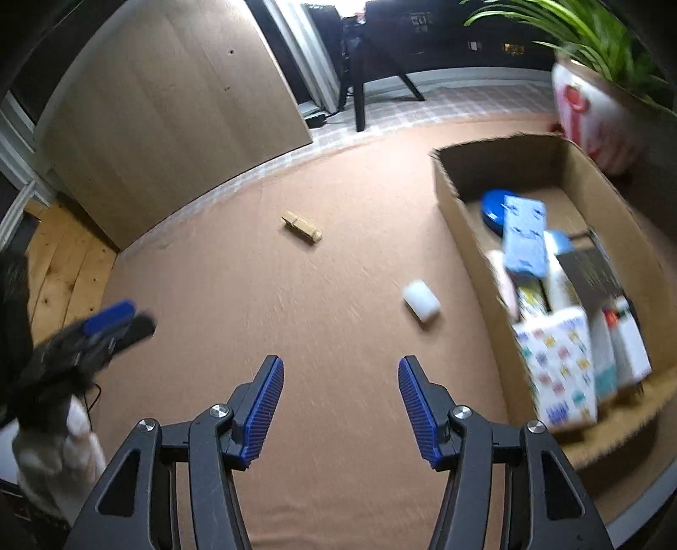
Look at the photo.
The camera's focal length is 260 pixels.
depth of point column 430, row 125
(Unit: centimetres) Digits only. 30.9
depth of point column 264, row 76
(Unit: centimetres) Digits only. 27.6
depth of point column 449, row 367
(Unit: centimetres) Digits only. 18.2
